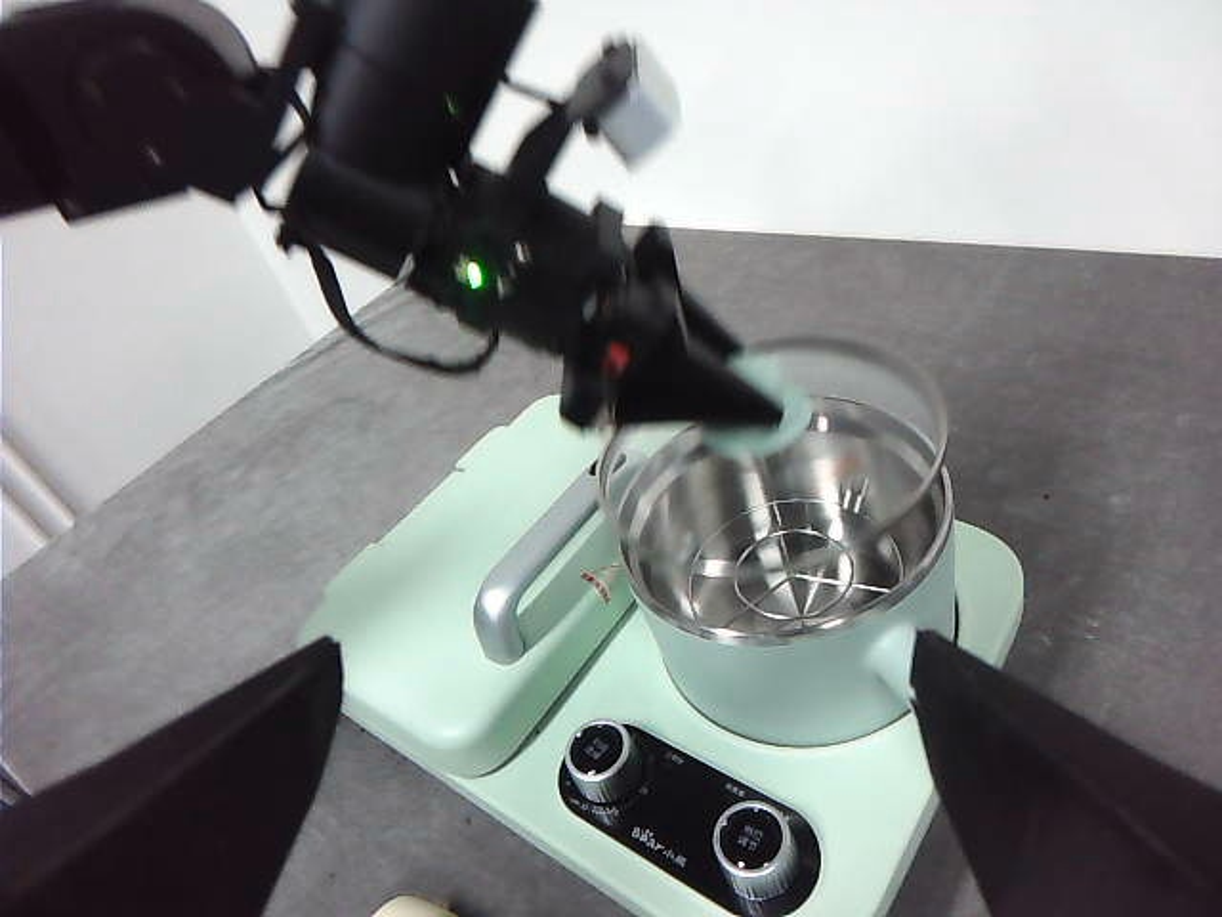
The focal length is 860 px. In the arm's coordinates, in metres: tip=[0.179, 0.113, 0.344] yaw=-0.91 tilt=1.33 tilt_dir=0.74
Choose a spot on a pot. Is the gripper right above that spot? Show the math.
Pot: pixel (762, 669)
Where the gripper would land: below the image
Gap right in the image ~ -0.001 m
Gap up in the image ~ 0.159 m
Image right, in the arm's axes = (cos(yaw), sin(yaw)) = (cos(-0.91), sin(-0.91)) = (0.614, -0.790)
Image up, in the arm's axes = (-sin(yaw), cos(yaw)) = (0.790, 0.614)
Move = gap right * image right + gap up * image up = -0.001 * (0.614, -0.790) + 0.159 * (0.790, 0.614) = (0.125, 0.098) m
Target = tip + move = (0.179, 0.113) + (0.125, 0.098) = (0.304, 0.211) m
Distance to move = sqrt(0.125**2 + 0.098**2) = 0.159 m
Lined up (within 0.02 m)? 0.159 >= 0.02, so no
